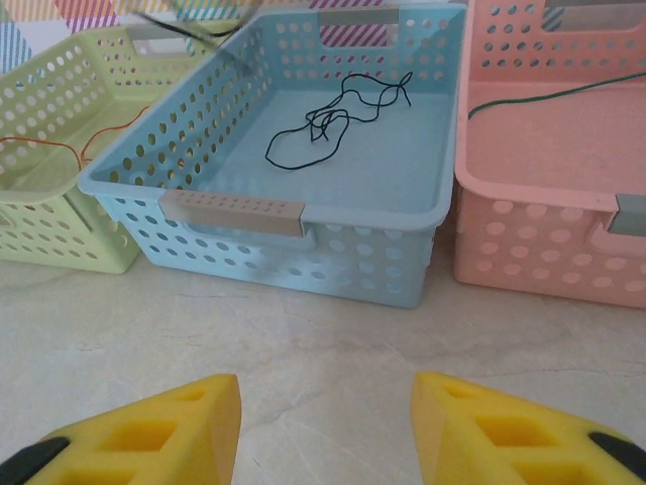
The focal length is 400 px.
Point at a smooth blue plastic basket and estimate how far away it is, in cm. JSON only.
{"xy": [344, 226], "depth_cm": 18.5}
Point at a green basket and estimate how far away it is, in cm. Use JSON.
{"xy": [88, 85], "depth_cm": 46.4}
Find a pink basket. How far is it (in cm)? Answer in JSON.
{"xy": [550, 172], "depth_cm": 30.1}
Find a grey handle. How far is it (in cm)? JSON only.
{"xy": [254, 214], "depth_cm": 18.9}
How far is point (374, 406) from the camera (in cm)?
20.1
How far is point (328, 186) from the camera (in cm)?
32.3
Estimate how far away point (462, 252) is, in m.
0.218
